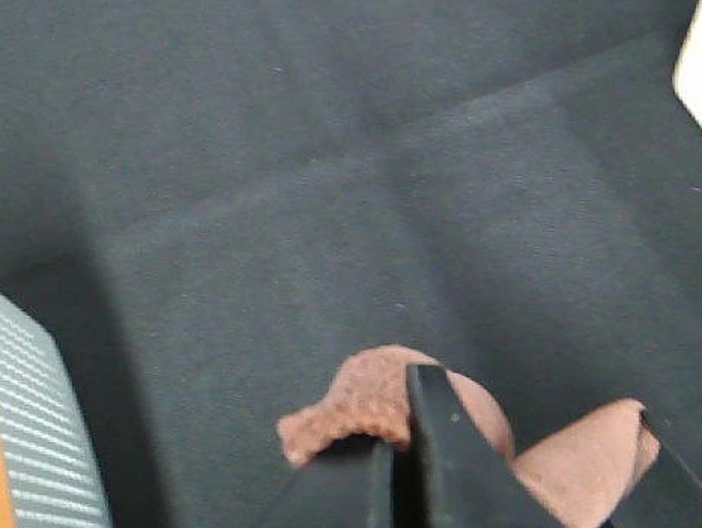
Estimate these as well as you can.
Find the distance between the point at (x=502, y=274) and the camera.
=> 56.5 cm
Please tell me whether the point at (x=39, y=352) or the point at (x=379, y=119) is farther from the camera.
=> the point at (x=379, y=119)
Please give distance of the point at (x=12, y=9) from the point at (x=465, y=48).
=> 43.1 cm
Please tell me the depth of the point at (x=465, y=48) as seen from the camera.
=> 65.0 cm
How far into the scene is the point at (x=370, y=405), counting from the camera?
=> 10.0 cm
